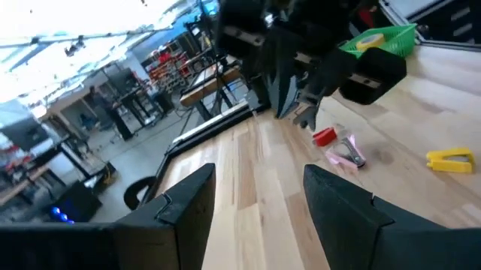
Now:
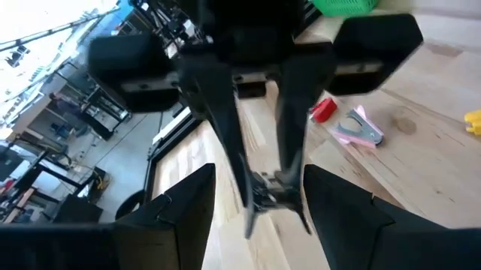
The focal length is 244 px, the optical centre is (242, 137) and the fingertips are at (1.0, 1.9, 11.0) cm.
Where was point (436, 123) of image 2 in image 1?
[409, 159]
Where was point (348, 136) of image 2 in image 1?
[338, 156]
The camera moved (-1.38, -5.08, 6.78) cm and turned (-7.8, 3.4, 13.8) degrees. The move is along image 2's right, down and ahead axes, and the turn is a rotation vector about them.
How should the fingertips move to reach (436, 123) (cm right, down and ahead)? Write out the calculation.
Match in image 1: (409, 159)
Lens distortion: small
Corrected for the turn = (409, 159) rotated by (7.8, -3.4, -13.8) degrees = (386, 88)
Disparity in x = 386 - 436 = -50 px
Pixels from centre = 386 - 242 = 144 px
Depth = (focal length * move right - pixels from centre * move ahead) / disparity = (244 * (-1.38) - 144 * 6.78) / (-50) = (-336.72 - 976.32) / (-50) = -1313.04 / (-50) = 26.3 cm
Right of the camera ~ 21.2 cm
Down from the camera ~ -1.5 cm
From the fingertips = (right, down, depth) - fingertips = (21.2, -1.5, 26.3) - (1.0, 1.9, 11.0) = (20.2, -3.4, 15.3) cm
Would the fingertips close on that exact spot? no
